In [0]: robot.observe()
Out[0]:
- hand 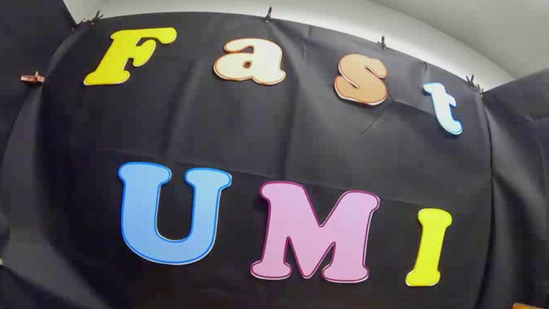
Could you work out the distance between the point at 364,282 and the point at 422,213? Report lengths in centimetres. 33
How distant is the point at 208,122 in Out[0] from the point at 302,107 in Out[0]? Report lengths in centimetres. 30
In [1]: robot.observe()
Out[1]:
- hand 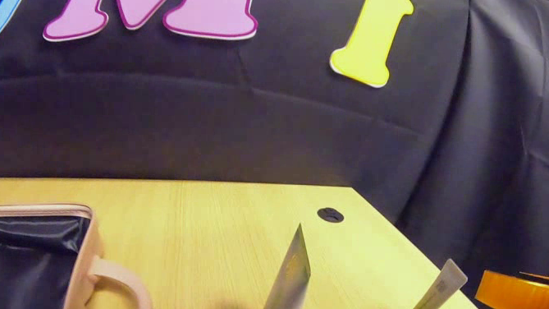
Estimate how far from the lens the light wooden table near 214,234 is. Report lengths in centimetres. 38
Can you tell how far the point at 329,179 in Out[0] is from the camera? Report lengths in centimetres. 78
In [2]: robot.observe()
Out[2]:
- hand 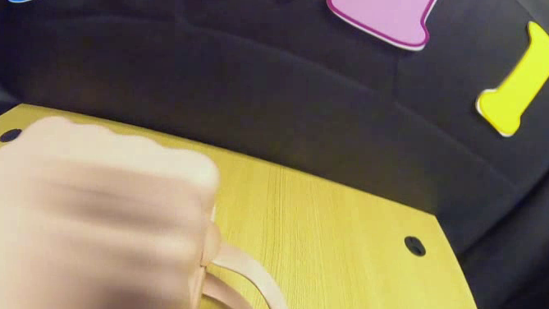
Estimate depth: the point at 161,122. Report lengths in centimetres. 45
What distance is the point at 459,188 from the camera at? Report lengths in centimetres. 49
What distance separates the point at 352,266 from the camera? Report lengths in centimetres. 35
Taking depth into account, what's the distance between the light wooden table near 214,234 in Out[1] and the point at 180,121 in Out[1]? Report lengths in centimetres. 23
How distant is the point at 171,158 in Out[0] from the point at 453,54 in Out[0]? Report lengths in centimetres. 194
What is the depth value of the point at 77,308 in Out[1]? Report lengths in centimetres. 15
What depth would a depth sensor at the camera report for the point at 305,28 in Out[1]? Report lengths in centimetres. 43
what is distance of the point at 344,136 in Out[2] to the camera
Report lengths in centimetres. 44
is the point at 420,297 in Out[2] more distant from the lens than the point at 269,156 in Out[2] no
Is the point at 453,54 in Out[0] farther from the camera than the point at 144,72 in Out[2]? yes
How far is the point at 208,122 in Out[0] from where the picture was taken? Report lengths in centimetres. 80
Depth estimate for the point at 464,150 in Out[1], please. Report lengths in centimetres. 59
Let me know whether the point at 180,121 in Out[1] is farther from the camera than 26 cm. yes
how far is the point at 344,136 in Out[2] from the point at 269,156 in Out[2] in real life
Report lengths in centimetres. 14
